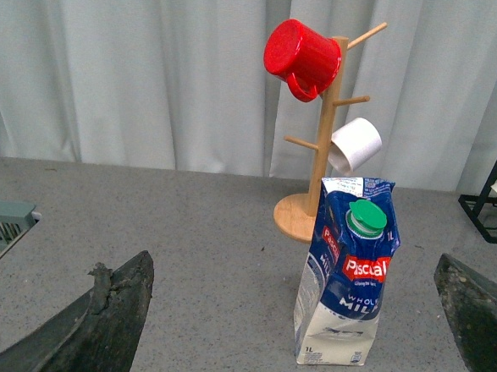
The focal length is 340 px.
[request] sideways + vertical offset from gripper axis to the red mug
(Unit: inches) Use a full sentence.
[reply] The gripper is lined up with the red mug once it moves 1.6 inches to the right and 0.7 inches up.
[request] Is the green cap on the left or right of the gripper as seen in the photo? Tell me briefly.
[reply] The green cap is positioned to the gripper's right.
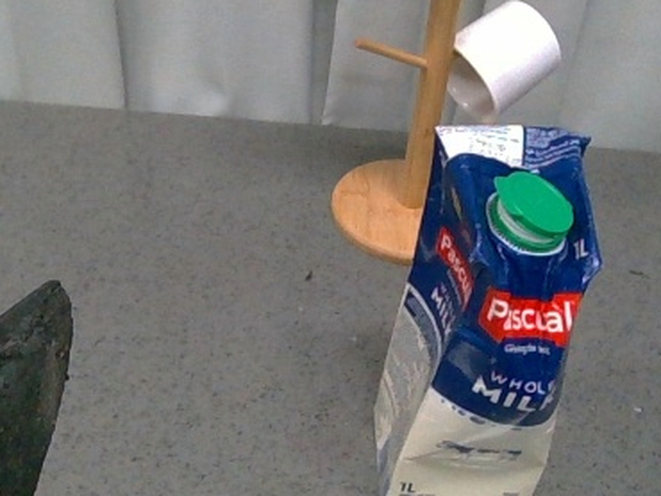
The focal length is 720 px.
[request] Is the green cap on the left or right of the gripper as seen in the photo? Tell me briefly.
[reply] The green cap is positioned to the gripper's right.
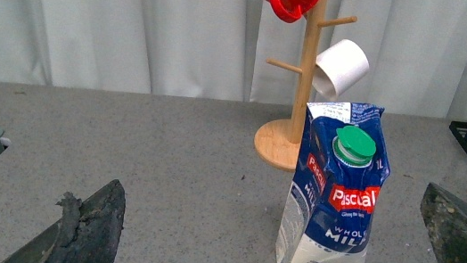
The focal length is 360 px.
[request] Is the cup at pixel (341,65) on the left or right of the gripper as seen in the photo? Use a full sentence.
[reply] The cup at pixel (341,65) is positioned to the gripper's right.
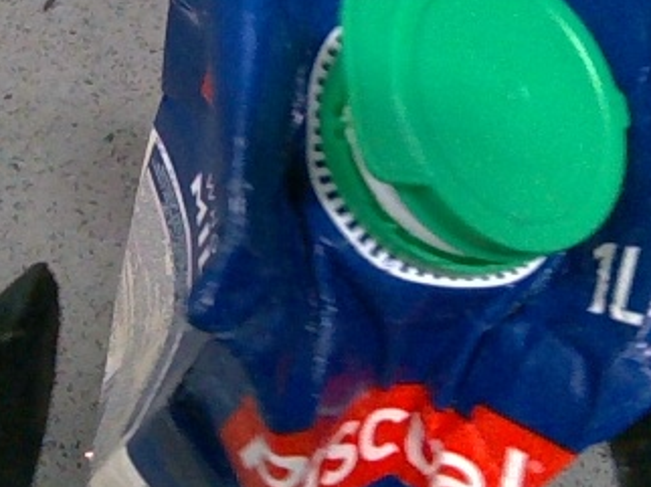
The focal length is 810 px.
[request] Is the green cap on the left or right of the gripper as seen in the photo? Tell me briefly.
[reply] The green cap is positioned to the gripper's right.
